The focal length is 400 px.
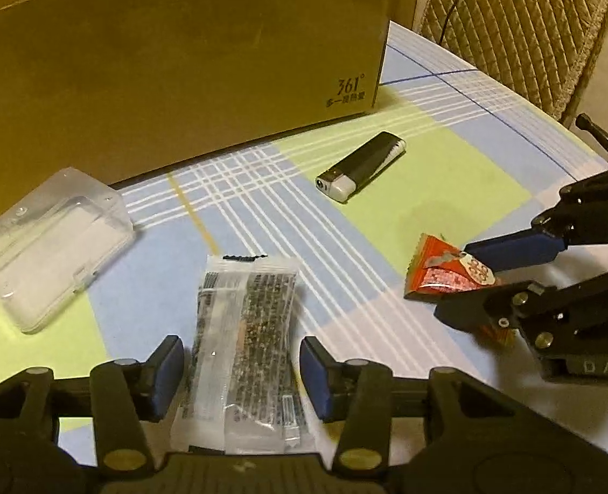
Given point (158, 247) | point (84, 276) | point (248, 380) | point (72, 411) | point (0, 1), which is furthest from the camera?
point (0, 1)

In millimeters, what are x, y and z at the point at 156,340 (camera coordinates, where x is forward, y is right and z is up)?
(169, -66, -43)

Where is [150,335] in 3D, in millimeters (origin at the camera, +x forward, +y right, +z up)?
(170, -69, -41)

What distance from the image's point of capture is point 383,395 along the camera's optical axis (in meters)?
0.09

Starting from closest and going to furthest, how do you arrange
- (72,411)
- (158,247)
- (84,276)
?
(72,411) → (84,276) → (158,247)

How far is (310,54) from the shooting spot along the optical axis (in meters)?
0.24

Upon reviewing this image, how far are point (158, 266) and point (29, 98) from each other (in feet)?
0.37

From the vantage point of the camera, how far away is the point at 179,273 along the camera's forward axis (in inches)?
7.70

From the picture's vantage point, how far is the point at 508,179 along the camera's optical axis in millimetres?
280

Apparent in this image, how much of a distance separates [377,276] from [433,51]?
365 millimetres

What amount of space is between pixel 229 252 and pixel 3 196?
5.47 inches

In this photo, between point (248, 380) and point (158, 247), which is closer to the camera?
point (248, 380)

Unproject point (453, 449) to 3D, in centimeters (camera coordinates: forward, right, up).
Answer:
(6.2, 2.8, -3.6)

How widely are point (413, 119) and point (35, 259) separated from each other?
0.30 metres

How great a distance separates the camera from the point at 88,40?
0.15 metres

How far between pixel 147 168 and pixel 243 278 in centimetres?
12.1

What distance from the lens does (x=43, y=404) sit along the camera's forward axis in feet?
0.23

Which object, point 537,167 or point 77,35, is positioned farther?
point 537,167

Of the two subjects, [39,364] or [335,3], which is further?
[335,3]

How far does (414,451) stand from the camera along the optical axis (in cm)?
14.4

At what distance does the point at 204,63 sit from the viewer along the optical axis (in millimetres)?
204

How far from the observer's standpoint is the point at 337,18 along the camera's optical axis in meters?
0.23

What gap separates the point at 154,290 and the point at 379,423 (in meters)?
0.14
